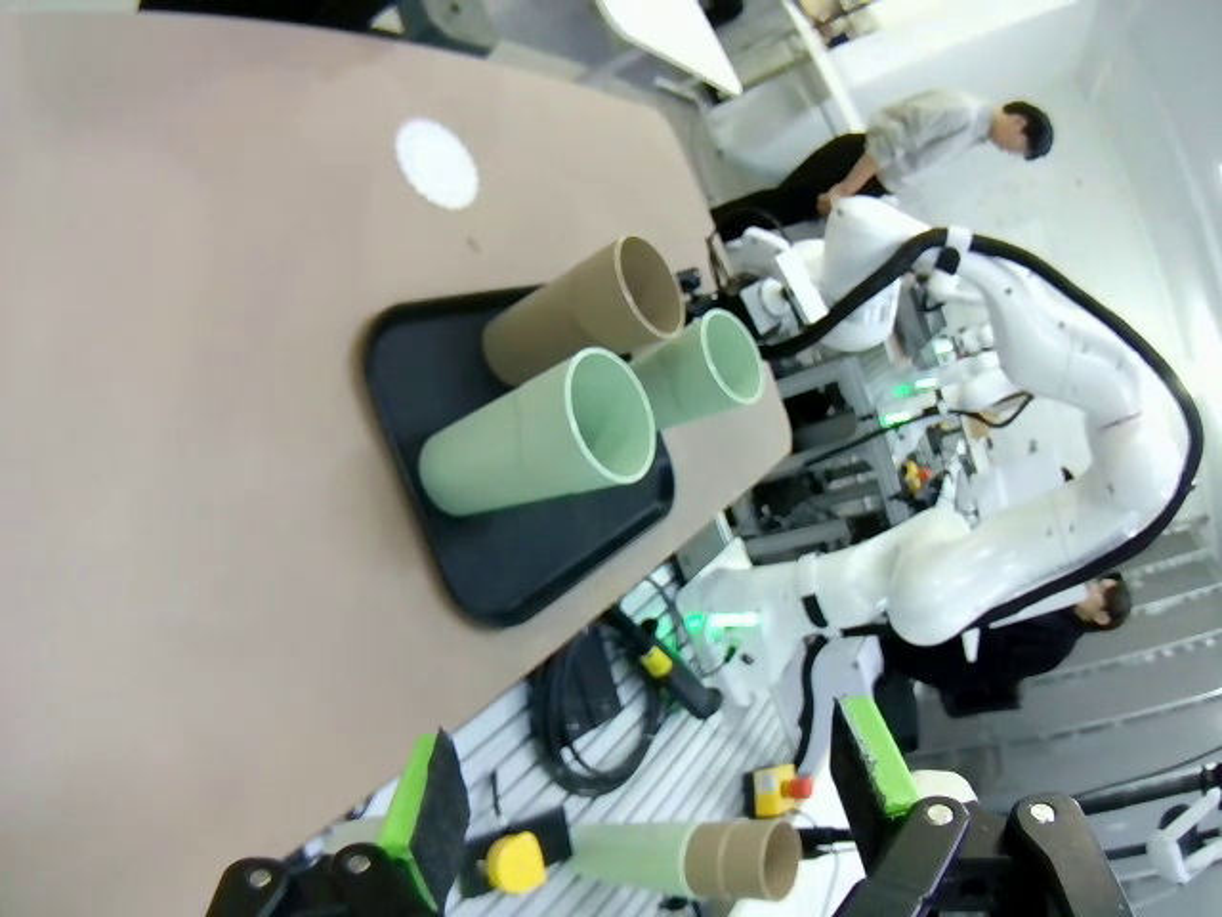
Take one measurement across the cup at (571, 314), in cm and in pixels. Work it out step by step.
True span ≈ 16.8 cm
Edges: (484, 347), (672, 278)
Span in pixels = √((672 − 484)² + (347 − 278)²) = 200 px
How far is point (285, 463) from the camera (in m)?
0.415
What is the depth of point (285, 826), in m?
0.346
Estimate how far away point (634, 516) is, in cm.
69.9
